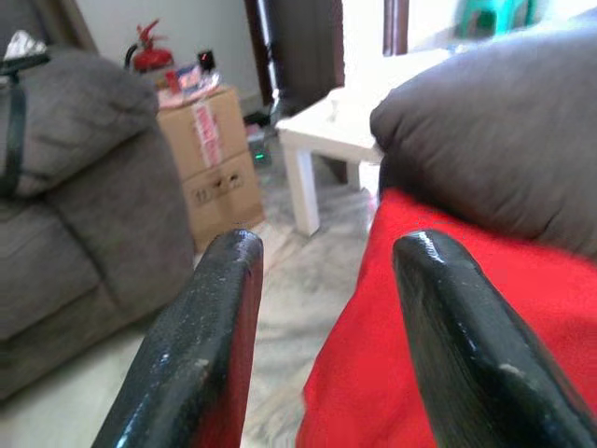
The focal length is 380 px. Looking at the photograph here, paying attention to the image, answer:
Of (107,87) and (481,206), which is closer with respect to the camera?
(481,206)

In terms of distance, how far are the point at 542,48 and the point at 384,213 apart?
0.259m

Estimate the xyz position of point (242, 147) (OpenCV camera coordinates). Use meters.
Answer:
(-0.162, -0.207, 1.023)

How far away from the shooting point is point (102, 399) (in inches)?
30.83

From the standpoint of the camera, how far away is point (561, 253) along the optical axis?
13.29 inches

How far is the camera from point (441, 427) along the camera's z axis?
0.239 feet

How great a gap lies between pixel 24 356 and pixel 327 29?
3.391 feet

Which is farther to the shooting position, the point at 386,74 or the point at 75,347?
the point at 386,74

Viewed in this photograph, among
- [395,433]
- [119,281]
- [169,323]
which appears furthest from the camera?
[119,281]

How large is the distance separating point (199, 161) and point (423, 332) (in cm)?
93.8

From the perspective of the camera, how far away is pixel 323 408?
1.390 ft

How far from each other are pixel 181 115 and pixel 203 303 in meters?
0.906

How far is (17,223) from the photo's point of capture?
1.961ft

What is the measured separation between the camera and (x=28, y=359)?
2.397 ft

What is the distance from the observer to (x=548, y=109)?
354 millimetres

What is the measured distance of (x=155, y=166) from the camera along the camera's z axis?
2.354 feet

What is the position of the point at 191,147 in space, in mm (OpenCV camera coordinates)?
(-271, -191, 929)

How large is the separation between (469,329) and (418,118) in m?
0.369

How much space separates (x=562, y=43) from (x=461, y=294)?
20.33 inches

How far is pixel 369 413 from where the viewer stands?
371 mm

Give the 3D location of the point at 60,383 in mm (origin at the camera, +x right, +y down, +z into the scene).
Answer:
(-528, 346, 821)

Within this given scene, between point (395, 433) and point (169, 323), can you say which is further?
point (395, 433)

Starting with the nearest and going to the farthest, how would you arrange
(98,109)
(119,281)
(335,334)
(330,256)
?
1. (335,334)
2. (98,109)
3. (119,281)
4. (330,256)
